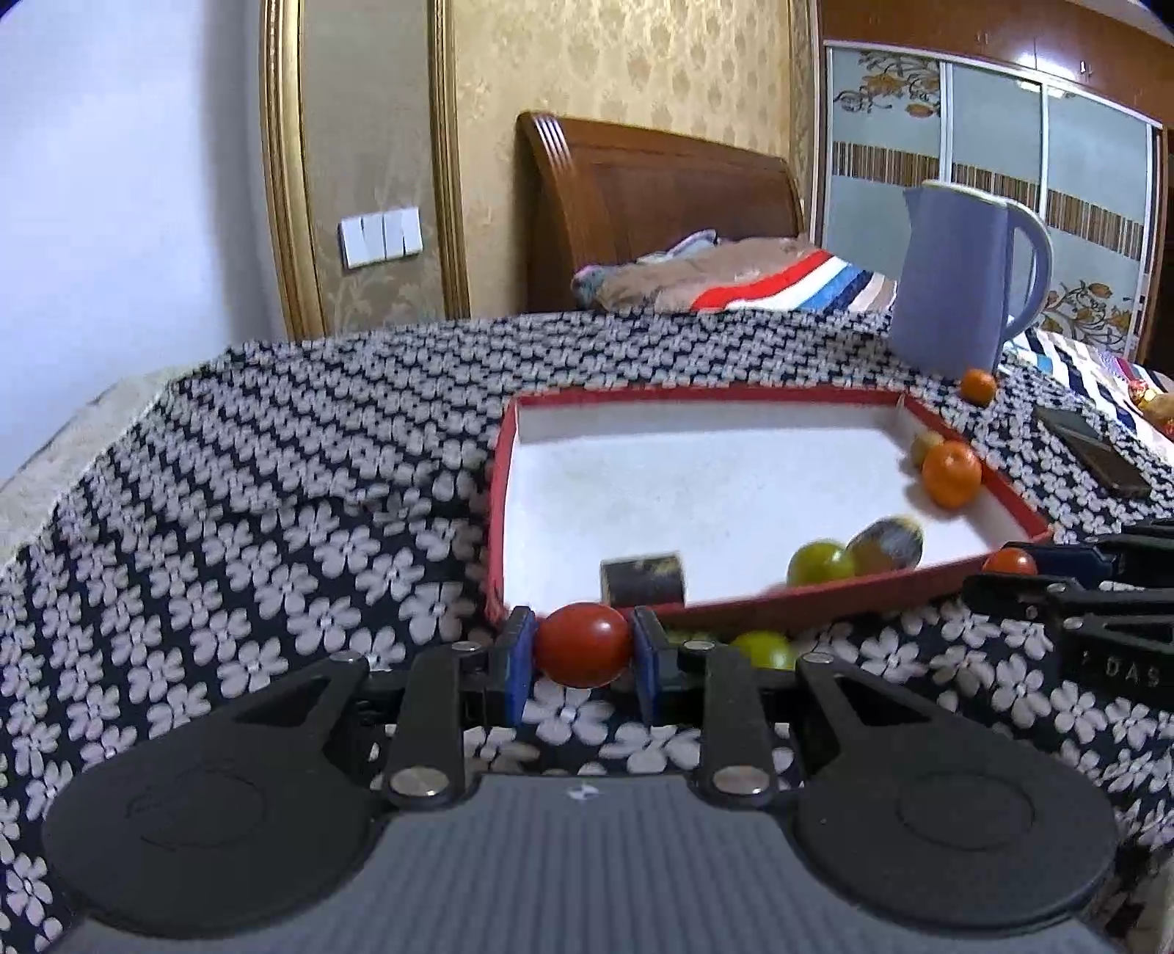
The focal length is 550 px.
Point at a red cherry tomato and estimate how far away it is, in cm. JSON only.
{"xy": [585, 641], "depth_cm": 13.0}
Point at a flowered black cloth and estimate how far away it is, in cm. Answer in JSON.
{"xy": [295, 505], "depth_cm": 32.7}
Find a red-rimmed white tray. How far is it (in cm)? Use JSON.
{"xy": [727, 478], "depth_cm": 34.5}
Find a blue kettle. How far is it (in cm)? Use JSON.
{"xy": [952, 326], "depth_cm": 51.5}
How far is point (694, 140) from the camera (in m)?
1.587
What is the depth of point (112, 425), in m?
0.464
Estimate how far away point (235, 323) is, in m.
0.826
